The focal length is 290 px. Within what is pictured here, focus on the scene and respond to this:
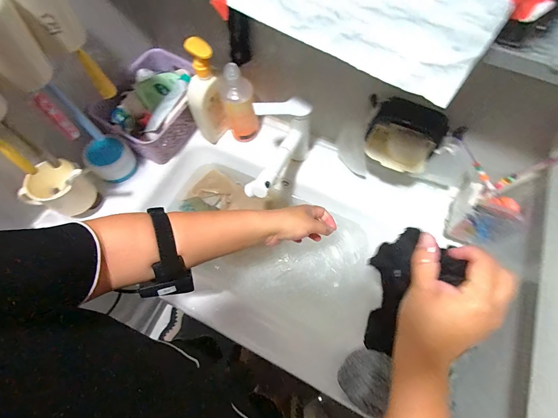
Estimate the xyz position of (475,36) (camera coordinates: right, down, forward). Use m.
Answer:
(0.158, -0.139, 0.231)

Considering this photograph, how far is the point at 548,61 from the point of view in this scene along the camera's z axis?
28.7 centimetres

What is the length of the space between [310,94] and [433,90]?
43.4 centimetres

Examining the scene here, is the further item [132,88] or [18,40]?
[132,88]

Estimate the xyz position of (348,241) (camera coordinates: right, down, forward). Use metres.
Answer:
(0.162, 0.076, 0.667)

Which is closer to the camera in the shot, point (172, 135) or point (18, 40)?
point (18, 40)

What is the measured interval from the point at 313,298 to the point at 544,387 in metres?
0.378

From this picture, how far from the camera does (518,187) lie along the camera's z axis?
496 mm

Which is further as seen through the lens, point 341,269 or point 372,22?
point 341,269

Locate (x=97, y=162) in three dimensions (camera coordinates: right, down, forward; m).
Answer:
(-0.379, -0.097, 0.600)

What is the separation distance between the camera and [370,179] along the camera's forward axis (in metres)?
0.665

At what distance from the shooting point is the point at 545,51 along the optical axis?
0.938 feet

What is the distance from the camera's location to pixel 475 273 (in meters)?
0.253

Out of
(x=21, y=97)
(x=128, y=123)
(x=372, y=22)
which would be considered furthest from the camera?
(x=128, y=123)

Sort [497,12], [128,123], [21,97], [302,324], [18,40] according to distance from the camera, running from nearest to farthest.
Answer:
[497,12]
[18,40]
[21,97]
[302,324]
[128,123]

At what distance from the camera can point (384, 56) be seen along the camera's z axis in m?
0.276

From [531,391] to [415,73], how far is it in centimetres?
34.4

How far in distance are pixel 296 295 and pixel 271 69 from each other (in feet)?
1.605

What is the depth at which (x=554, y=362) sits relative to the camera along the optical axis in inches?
11.48

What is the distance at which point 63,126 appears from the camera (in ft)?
1.425

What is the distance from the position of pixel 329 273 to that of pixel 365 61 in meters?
0.469

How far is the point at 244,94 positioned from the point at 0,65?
0.360 m

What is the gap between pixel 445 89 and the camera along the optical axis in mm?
263
